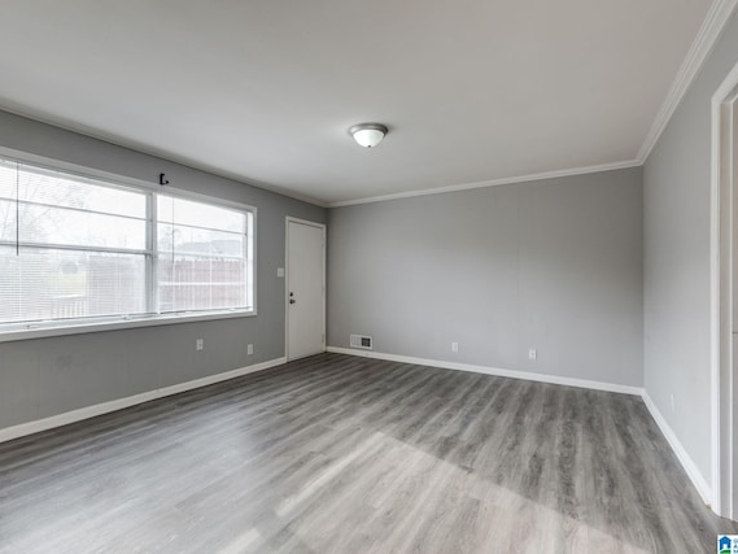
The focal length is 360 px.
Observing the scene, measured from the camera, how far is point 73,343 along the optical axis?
10.2ft

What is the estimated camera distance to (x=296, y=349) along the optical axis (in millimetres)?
5710

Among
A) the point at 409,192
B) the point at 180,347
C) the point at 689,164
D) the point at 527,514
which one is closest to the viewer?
the point at 527,514

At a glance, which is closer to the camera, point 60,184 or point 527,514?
point 527,514

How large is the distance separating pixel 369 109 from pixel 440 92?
0.57 meters

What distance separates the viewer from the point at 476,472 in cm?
245

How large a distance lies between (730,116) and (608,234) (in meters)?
2.51

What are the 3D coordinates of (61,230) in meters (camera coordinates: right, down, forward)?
(-2.73, -0.41, 3.07)

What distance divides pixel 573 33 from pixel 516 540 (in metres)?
2.69

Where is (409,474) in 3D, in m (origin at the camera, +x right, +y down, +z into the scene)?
(0.26, 1.31, 2.42)

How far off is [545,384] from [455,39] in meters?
4.00

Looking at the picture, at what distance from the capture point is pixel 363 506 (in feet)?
6.73

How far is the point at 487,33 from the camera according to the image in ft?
6.64

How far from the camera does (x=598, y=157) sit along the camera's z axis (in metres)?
4.10

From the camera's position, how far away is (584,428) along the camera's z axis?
10.6 feet

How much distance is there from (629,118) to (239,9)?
10.3 ft

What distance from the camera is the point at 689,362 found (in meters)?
2.52

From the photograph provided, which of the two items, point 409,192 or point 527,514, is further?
point 409,192

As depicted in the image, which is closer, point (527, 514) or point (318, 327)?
point (527, 514)

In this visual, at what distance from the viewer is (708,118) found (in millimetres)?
2186

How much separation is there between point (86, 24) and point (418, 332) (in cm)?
483

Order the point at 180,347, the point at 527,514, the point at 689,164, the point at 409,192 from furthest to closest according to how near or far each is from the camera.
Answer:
the point at 409,192 → the point at 180,347 → the point at 689,164 → the point at 527,514

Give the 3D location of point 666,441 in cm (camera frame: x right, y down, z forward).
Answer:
(234, 131, 298)
